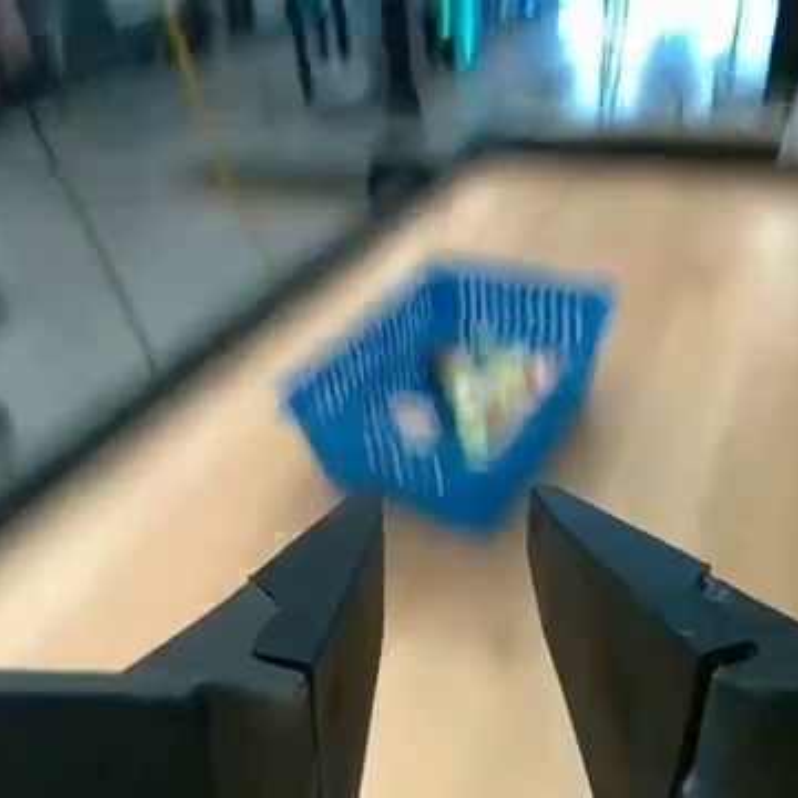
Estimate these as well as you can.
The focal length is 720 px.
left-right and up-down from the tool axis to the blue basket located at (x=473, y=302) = 3.8 cm to the right, then 3.0 cm down
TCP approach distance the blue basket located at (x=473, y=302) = 31.3 cm
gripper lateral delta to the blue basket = 3.8 cm to the right
